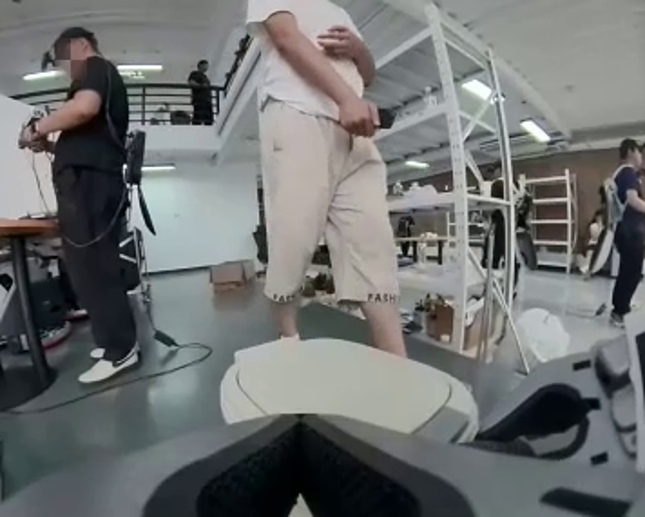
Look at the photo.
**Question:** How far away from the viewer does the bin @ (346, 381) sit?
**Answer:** 28.7 cm

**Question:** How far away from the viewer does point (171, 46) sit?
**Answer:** 513.1 cm

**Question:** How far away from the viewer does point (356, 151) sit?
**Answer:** 91.5 cm

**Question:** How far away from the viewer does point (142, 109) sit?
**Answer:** 401.3 cm

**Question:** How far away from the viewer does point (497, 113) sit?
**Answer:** 143.2 cm

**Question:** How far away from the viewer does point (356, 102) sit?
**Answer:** 77.8 cm

